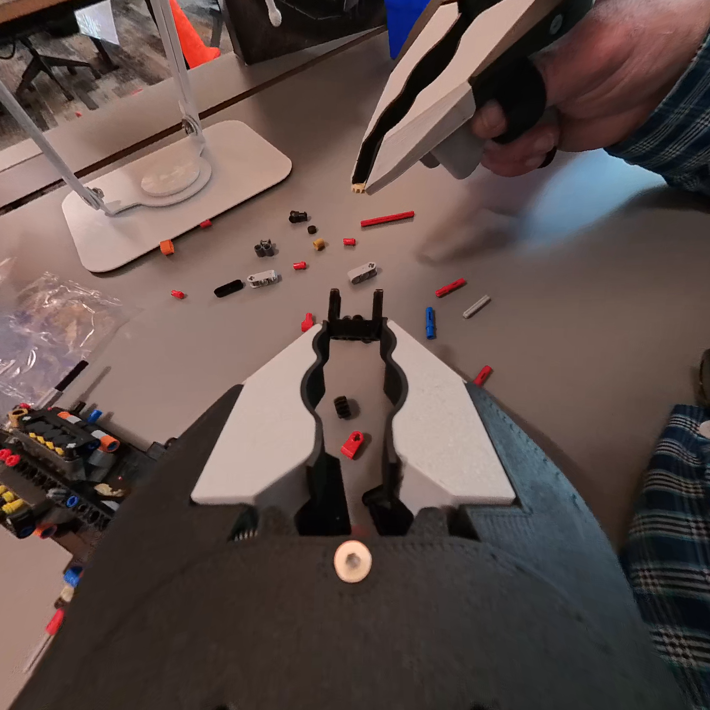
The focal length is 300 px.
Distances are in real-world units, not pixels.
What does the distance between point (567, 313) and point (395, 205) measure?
170 mm

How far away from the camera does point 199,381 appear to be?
0.210m

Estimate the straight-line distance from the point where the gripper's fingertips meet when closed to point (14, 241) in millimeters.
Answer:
406

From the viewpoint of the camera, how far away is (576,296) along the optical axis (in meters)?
0.207

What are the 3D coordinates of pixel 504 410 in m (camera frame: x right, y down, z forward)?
(0.089, 0.033, 0.177)

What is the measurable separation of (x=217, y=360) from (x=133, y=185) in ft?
0.859

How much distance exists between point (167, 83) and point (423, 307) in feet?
1.885

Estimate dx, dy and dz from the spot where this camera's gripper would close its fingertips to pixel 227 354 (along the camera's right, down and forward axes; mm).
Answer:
(-93, 15, 66)

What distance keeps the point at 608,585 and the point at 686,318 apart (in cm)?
23.0

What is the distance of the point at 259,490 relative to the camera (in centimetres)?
6.4

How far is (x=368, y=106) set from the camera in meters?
0.364

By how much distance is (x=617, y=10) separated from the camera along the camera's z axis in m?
0.141

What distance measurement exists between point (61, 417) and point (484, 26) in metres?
0.307

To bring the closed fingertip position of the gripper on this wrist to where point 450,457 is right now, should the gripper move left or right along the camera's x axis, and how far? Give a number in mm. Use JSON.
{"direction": "right", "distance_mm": 23}

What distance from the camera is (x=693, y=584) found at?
0.364ft

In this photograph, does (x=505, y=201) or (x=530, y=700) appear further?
(x=505, y=201)

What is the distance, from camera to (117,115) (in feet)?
1.424

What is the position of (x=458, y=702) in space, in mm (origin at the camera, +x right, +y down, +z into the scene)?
(13, 43, 36)

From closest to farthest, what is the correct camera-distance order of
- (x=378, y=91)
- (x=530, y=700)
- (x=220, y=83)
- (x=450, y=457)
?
(x=530, y=700)
(x=450, y=457)
(x=378, y=91)
(x=220, y=83)

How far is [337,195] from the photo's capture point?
0.954ft

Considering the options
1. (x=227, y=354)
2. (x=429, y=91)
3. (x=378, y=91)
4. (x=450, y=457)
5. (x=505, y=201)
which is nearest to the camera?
(x=450, y=457)

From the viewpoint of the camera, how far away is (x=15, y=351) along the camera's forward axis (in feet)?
0.775

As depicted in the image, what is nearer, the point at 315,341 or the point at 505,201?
the point at 315,341

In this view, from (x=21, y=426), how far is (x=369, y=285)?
0.233 meters

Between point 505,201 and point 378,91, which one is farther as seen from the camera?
point 378,91

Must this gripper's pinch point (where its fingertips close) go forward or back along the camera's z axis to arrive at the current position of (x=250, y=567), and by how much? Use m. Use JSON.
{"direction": "back", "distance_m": 0.103}

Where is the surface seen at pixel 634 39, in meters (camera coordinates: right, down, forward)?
(0.135, -0.153, 0.144)
